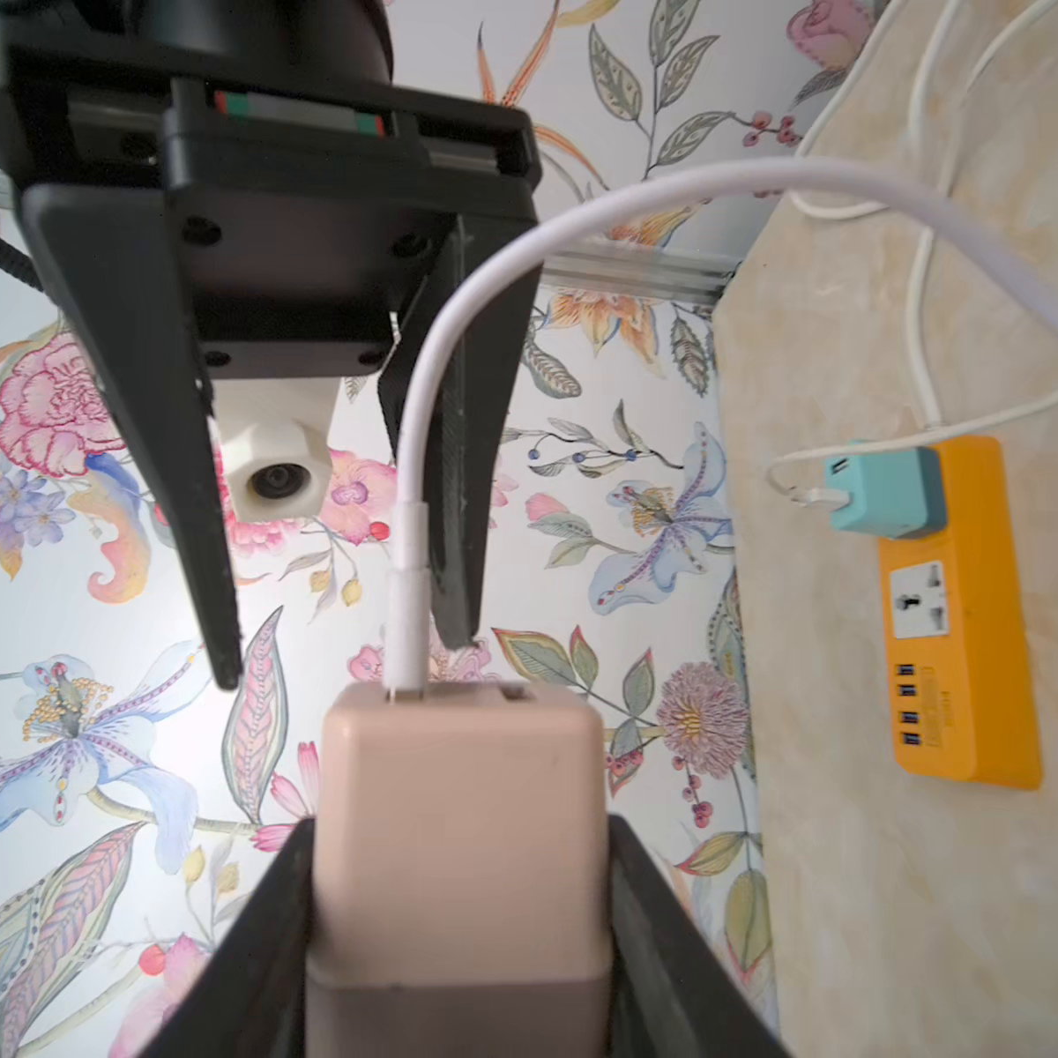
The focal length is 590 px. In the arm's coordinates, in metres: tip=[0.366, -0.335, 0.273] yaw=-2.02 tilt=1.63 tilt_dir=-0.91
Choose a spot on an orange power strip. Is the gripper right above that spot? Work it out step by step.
Orange power strip: at (964, 714)
Spot straight below the gripper: right of the image
Gap right in the image ≈ -0.005 m
Gap up in the image ≈ 0.171 m
Image right, in the arm's axes = (cos(yaw), sin(yaw)) = (cos(-2.02), sin(-2.02)) = (-0.434, -0.901)
Image up, in the arm's axes = (-sin(yaw), cos(yaw)) = (0.901, -0.434)
Move = gap right × image right + gap up × image up = -0.005 × (-0.434, -0.901) + 0.171 × (0.901, -0.434) = (0.156, -0.070) m
New position = tip + move = (0.366, -0.335) + (0.156, -0.070) = (0.522, -0.405) m
Distance to move = √(0.156² + (-0.070)²) = 0.171 m
Lined up (within 0.02 m)? 0.171 ≥ 0.02, so no
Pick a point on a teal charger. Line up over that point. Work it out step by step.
Teal charger: at (893, 482)
Spot straight below the gripper: right of the image
Gap right in the image ≈ 0.090 m (as if seen from straight overhead; perspective puts the point's pixel left of the landing spot)
Gap up in the image ≈ 0.192 m
Image right, in the arm's axes = (cos(yaw), sin(yaw)) = (cos(-2.02), sin(-2.02)) = (-0.434, -0.901)
Image up, in the arm's axes = (-sin(yaw), cos(yaw)) = (0.901, -0.434)
Move = gap right × image right + gap up × image up = 0.090 × (-0.434, -0.901) + 0.192 × (0.901, -0.434) = (0.134, -0.164) m
New position = tip + move = (0.366, -0.335) + (0.134, -0.164) = (0.500, -0.499) m
Distance to move = √(0.134² + (-0.164)²) = 0.212 m
Already lined up (within 0.02 m)? 0.212 ≥ 0.02, so no
